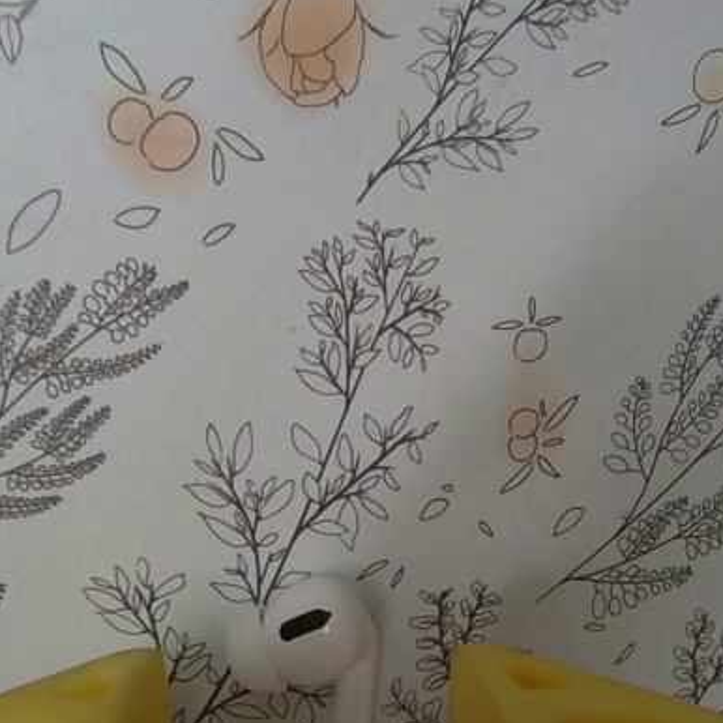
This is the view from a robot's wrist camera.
> find the forward offset of the earbud located at (315, 637) from the fingertips along the approach axis
Measure in inches.
0.4
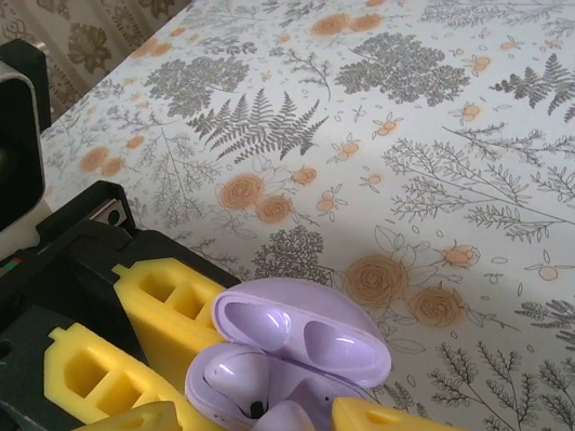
> find the forward offset of the purple charging case located at (325, 348) from the fingertips along the approach axis
Measure in inches.
0.6
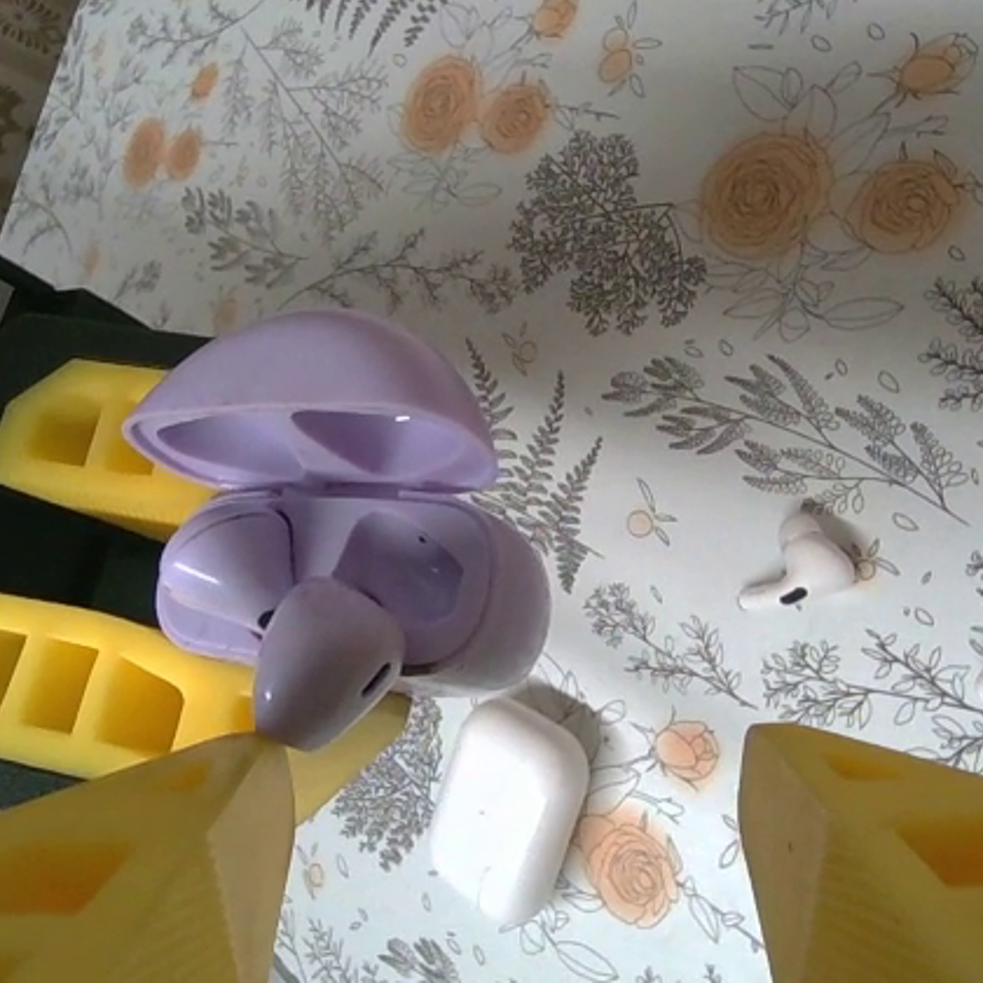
> find the forward offset of the purple charging case located at (340, 572) from the fingertips along the approach axis
Measure in inches.
0.7
